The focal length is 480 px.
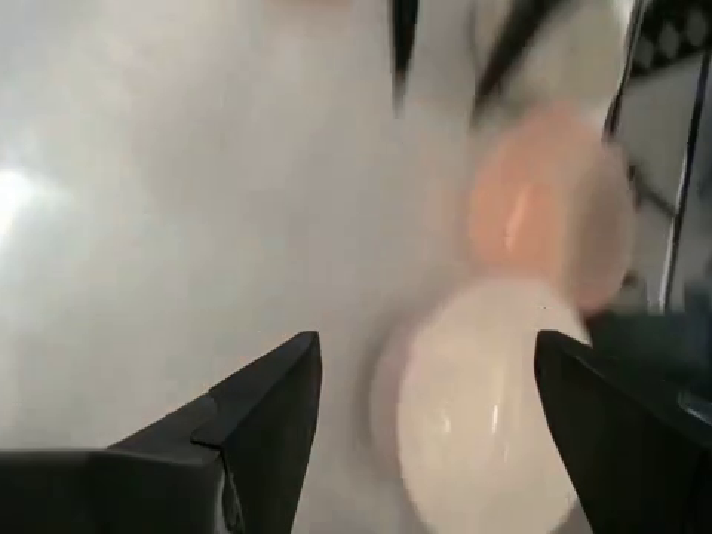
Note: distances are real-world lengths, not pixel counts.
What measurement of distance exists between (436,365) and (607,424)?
0.892ft

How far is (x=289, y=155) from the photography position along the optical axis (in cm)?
35.4

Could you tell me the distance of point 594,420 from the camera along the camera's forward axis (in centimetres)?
7.9

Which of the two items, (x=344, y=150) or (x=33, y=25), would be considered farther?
(x=344, y=150)

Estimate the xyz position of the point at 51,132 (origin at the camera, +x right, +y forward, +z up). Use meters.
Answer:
(-0.171, 0.280, 0.076)

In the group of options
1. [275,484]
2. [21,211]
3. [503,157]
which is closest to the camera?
[275,484]

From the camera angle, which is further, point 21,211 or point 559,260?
point 559,260

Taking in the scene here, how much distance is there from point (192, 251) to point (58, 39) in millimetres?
141

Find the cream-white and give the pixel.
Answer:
(482, 401)

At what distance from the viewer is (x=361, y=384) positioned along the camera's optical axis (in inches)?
14.42

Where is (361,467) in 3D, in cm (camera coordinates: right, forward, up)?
(0.4, 35.7, -15.0)

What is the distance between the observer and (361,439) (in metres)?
0.36

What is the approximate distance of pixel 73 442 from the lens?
0.888ft

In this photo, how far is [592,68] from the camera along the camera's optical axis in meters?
0.55

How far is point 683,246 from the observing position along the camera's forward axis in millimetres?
1979

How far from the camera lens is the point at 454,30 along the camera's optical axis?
44.6 centimetres

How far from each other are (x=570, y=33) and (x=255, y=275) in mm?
460

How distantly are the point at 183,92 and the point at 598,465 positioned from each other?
320 millimetres
